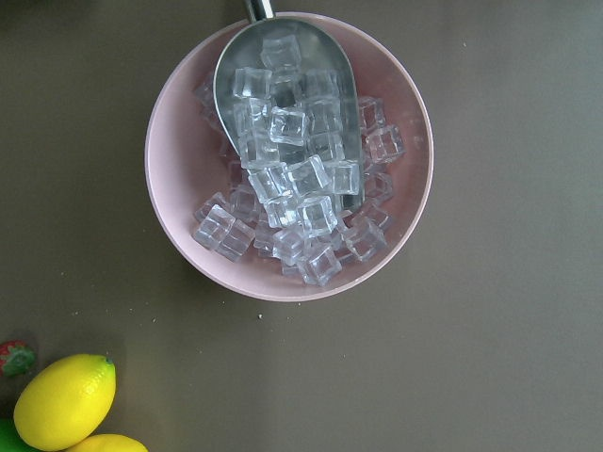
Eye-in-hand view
The pink ice bowl at pixel x=188, y=160 — depth?
=> 34.6 cm
Quick one: depth of the spot at pixel x=491, y=409?
=> 38.6 cm
Checking: how far is the spot at pixel x=502, y=94 from my camera right now?
=> 38.6 cm
how far away is the spot at pixel x=509, y=416 from the camera in this shot
=> 38.5 cm
Distance of the pink ice bowl at pixel x=188, y=160 relative to the spot at pixel x=263, y=360?
=> 19.0 cm
distance from camera to the spot at pixel x=133, y=261?
=> 40.3 cm
